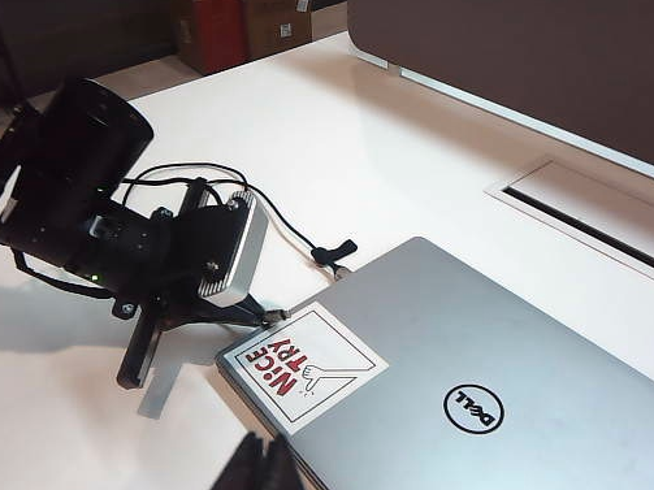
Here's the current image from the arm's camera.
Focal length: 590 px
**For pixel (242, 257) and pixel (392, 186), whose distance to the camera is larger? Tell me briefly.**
Looks like pixel (392, 186).

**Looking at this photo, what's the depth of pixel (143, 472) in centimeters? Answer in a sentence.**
I'd say 40.3 cm.

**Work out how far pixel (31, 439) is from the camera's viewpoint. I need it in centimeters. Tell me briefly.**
Roughly 42.5 cm.

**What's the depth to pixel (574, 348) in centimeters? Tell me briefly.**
Looks like 44.9 cm.

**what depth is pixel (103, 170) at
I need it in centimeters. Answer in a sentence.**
I'd say 36.2 cm.

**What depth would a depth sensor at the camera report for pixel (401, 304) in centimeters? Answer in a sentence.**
The depth is 49.1 cm.

